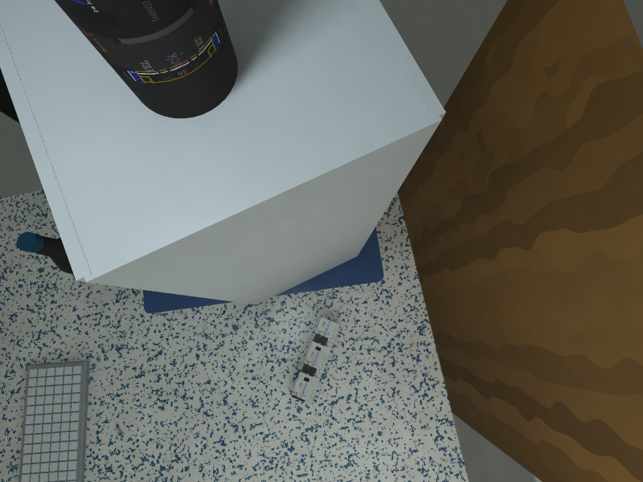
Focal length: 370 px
Checking: how far is the keyboard at (55, 422) from the box at (315, 361)? I need it in cm. Answer in JSON.
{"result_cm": 57.0}
Tell me how far into the scene the surface at (255, 94) sits, measured from the camera. I need it in cm. Answer in JSON.
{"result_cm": 26.2}
Range to the box at (315, 361)? I need it in cm. Answer in JSON.
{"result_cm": 79.7}
